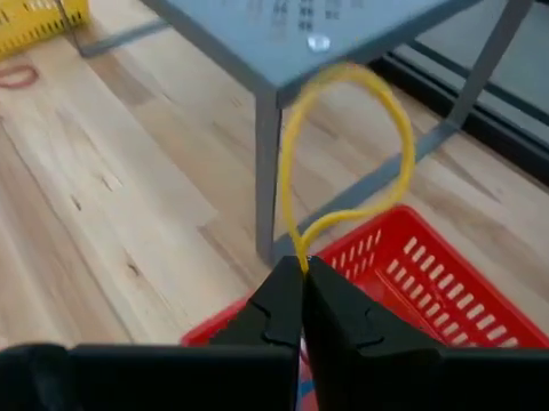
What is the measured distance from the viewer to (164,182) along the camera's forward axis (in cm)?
29.9

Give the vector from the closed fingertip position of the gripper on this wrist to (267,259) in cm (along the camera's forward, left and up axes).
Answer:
(14.7, 1.3, -1.9)

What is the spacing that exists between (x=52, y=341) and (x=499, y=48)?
377mm

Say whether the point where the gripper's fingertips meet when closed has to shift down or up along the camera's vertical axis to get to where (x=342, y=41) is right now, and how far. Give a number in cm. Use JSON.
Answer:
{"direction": "up", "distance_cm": 8.5}

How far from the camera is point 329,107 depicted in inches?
14.12

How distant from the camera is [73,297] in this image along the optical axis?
0.241m

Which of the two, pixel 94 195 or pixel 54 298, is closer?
pixel 54 298

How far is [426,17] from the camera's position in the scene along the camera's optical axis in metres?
0.169

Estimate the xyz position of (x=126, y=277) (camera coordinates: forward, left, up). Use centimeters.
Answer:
(25.1, 10.2, -5.0)

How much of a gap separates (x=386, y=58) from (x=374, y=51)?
0.823 feet

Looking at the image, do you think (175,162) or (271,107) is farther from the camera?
(175,162)

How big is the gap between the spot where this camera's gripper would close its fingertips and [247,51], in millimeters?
88

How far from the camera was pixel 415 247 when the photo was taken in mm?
226

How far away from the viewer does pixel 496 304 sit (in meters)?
0.199

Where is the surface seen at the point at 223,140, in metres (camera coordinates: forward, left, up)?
(0.327, 0.045, 0.057)

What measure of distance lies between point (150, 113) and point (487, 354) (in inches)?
13.83

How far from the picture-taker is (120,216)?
27.8cm

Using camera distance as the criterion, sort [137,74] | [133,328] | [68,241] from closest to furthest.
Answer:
[133,328], [68,241], [137,74]

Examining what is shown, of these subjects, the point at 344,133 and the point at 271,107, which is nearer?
the point at 271,107

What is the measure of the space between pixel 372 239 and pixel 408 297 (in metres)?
0.052

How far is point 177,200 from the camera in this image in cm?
28.9

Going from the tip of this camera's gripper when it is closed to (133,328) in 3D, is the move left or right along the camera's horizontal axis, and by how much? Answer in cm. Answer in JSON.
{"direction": "left", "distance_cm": 9.7}

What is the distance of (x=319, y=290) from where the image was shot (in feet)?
0.264

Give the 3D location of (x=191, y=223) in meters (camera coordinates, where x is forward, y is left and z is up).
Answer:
(0.278, 0.063, -0.013)

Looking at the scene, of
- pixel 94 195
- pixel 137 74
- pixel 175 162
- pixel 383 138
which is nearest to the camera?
pixel 94 195

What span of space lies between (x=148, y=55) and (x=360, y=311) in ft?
1.315

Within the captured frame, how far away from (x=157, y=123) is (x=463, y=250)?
10.84 inches
